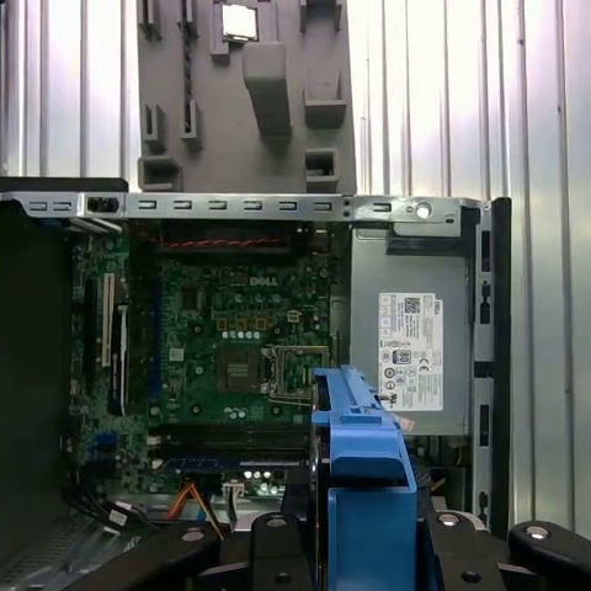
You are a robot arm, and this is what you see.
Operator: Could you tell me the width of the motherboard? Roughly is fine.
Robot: 24 cm
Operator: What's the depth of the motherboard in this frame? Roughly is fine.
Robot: 46 cm
